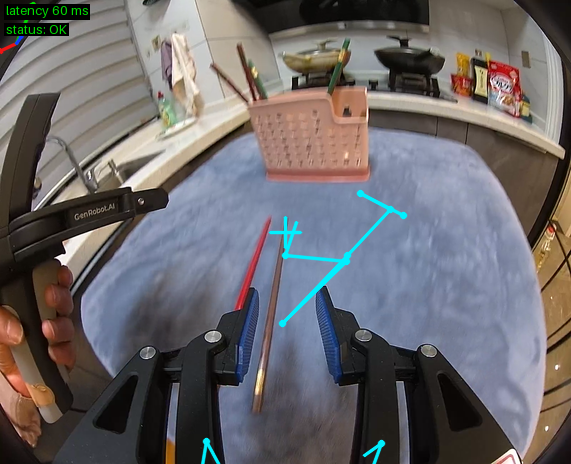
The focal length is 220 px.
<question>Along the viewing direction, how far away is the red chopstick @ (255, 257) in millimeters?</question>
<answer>265</answer>
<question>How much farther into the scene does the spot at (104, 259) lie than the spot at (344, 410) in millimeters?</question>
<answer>223</answer>
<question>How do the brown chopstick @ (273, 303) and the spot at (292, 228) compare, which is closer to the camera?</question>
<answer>brown chopstick @ (273, 303)</answer>
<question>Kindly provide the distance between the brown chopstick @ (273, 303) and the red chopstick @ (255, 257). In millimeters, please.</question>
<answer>69</answer>
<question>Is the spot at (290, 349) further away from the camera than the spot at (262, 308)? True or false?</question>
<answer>false</answer>
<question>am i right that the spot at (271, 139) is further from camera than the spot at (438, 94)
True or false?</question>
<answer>false</answer>
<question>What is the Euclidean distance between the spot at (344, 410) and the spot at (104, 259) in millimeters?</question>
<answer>504</answer>
